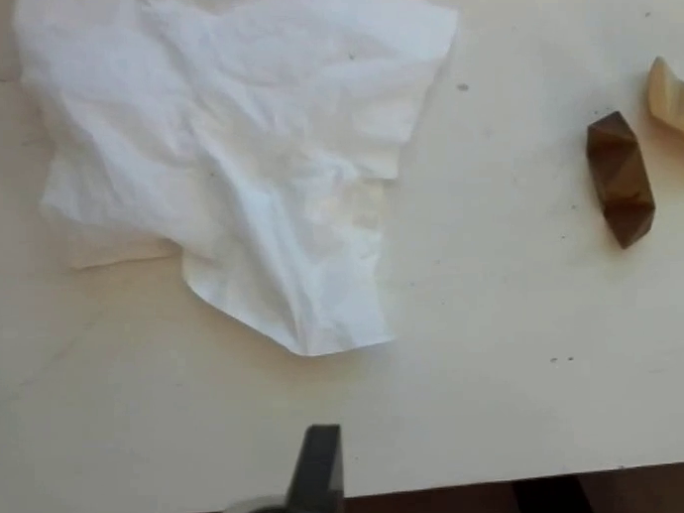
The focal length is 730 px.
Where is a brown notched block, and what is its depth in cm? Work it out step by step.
Pixel: (618, 167)
Opposite edges: (603, 118), (638, 239)
Apparent size = sqrt((638 - 603)**2 + (239 - 118)**2) = 126 px
True size ~ 6.2 cm
Distance = focal length * true size / apparent size = 730 * 6.2 / 126 = 35.9 cm
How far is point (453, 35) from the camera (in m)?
0.352
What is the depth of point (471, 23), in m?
0.351
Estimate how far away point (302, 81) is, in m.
0.346
